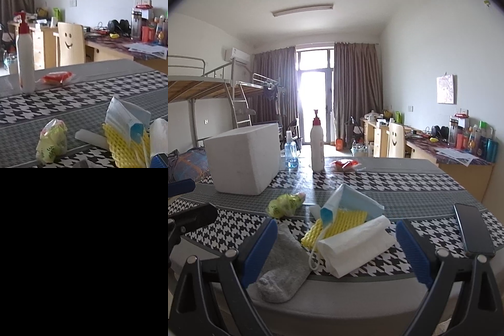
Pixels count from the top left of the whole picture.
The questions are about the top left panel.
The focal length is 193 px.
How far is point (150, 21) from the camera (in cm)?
125.0
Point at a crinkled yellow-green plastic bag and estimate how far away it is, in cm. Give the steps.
Position in the image: (51, 142)
Endpoints: (38, 141), (67, 141)
Size in pixels = 67 - 38 = 29 px
Actual size ≈ 4.0 cm
Depth = focal length * actual size / size in pixels = 193 * 4.0 / 29 = 26.6 cm
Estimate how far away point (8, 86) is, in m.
0.51
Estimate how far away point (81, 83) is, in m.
0.53
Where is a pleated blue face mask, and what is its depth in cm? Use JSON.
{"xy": [126, 116], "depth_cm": 25.6}
